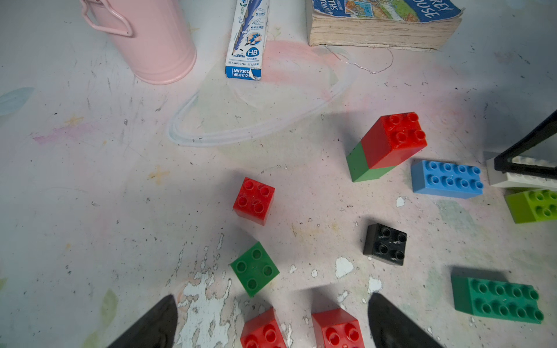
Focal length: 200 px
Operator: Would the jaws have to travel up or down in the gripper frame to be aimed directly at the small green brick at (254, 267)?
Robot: Down
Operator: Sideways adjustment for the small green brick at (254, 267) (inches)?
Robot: Left 0.6 in
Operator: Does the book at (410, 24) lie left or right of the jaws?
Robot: Right
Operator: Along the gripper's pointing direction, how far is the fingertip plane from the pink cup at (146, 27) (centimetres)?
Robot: 19.2 cm
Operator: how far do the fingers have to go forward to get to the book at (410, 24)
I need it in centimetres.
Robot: 26.2 cm
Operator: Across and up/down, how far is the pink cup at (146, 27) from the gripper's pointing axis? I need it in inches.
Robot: Left 5.2 in, up 5.3 in
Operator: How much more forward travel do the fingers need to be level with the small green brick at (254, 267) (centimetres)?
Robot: 6.0 cm
